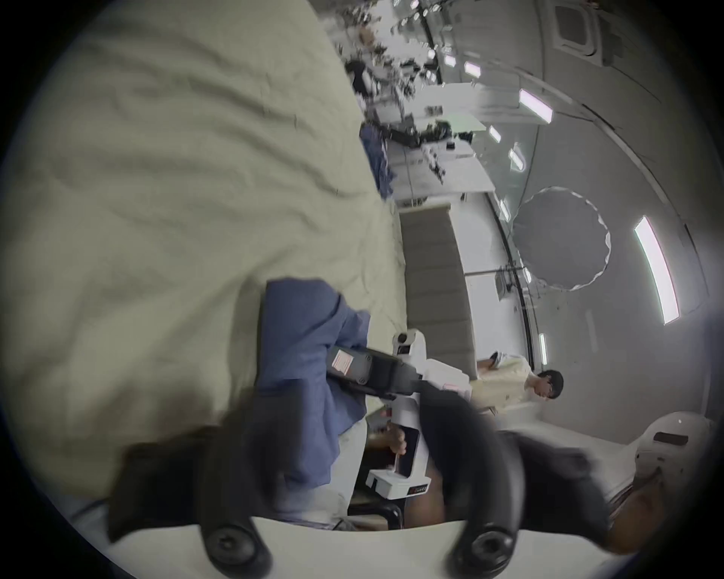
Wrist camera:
How far is the spot at pixel (x=434, y=319) from where the picture was taken?
[A] 258.4 cm [B] 166.6 cm [C] 107.4 cm
C
In this image, is the spot at pixel (x=401, y=382) over 10 cm away from the camera?
[A] Yes [B] No
A
How far apart, point to point, are the spot at pixel (x=385, y=256) and the spot at pixel (x=313, y=199)?
[A] 103.9 cm [B] 47.5 cm
B
How far from the camera would you say the spot at pixel (x=422, y=106) is?
[A] 2179.6 cm [B] 1242.4 cm [C] 708.2 cm [D] 403.7 cm
D
Is the spot at pixel (x=320, y=121) more in the foreground than the spot at pixel (x=368, y=210)?
[A] Yes [B] No
A
